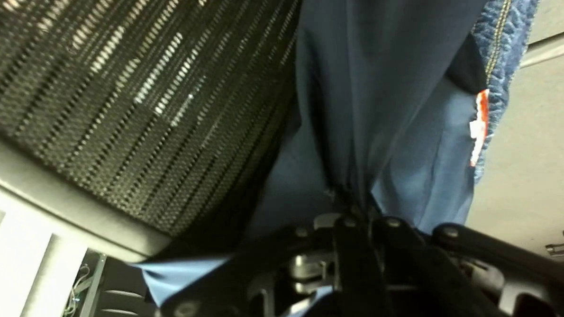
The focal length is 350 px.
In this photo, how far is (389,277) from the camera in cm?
11.3

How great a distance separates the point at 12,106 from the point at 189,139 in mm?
68

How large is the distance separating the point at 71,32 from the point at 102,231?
0.080 metres

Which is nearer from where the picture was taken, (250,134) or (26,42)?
(26,42)

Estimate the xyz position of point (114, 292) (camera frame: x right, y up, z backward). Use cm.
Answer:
(-151.4, -121.0, -314.4)

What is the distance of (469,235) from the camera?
11.6cm

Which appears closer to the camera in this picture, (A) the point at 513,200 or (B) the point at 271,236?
(B) the point at 271,236

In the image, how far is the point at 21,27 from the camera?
11.1 centimetres

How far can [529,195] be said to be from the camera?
2087mm

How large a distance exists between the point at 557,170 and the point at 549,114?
0.542 meters

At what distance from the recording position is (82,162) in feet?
0.444

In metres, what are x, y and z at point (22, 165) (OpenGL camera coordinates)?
(-0.089, -0.002, -0.120)

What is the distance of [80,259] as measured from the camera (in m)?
0.843

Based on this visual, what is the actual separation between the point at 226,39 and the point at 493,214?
103.53 inches

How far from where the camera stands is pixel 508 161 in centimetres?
181.1

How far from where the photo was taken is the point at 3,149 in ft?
0.376

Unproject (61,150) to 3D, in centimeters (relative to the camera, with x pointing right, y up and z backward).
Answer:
(-8.1, 0.3, -12.9)

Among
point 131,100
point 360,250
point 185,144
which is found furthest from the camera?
point 185,144

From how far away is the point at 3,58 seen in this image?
0.357ft

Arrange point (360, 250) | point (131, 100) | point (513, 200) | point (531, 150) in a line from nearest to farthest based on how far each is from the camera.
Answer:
point (360, 250), point (131, 100), point (531, 150), point (513, 200)

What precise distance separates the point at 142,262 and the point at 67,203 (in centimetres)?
4.6

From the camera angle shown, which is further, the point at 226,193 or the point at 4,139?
the point at 226,193

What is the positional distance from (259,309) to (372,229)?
0.173 ft
